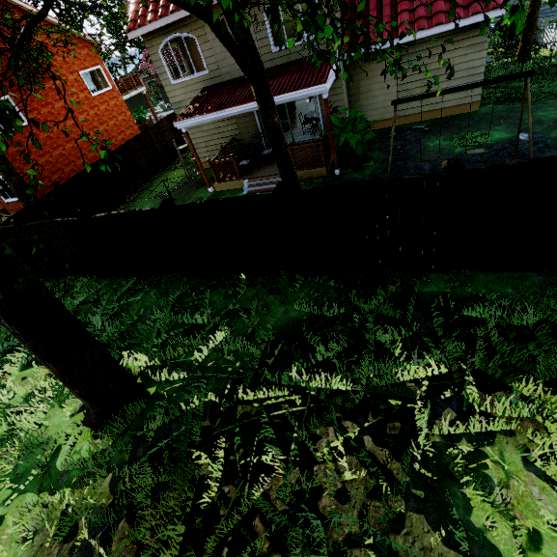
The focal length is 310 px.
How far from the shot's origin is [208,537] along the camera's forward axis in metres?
4.45

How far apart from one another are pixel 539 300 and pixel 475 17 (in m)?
10.5

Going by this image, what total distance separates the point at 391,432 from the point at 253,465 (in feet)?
7.23

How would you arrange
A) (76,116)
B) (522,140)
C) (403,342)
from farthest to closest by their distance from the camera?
(76,116) → (522,140) → (403,342)

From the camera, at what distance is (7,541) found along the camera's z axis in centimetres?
509

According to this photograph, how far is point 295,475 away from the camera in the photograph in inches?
186

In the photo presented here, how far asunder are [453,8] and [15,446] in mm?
9862

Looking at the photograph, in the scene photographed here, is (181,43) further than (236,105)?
Yes

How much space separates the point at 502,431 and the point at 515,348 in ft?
4.93

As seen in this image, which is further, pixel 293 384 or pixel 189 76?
pixel 189 76

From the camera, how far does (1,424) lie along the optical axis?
6.90 meters

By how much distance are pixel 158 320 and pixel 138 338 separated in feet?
2.14

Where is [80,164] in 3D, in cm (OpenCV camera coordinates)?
(-1225, -705, 1847)

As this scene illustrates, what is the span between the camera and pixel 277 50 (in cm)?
1183

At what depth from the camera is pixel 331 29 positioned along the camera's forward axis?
87.3 inches

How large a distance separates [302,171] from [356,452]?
9.89 m

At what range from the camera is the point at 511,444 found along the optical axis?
14.3 ft

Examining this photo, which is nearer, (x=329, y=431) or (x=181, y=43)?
(x=329, y=431)

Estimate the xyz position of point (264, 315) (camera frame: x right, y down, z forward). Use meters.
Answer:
(-0.36, 0.85, 7.26)

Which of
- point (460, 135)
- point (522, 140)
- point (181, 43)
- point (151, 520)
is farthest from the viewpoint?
point (181, 43)

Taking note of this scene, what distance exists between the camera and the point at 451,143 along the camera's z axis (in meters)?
11.1

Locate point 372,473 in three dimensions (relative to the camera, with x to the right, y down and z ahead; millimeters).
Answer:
(1311, 2746, 4504)

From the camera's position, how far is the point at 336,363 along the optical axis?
19.3 feet
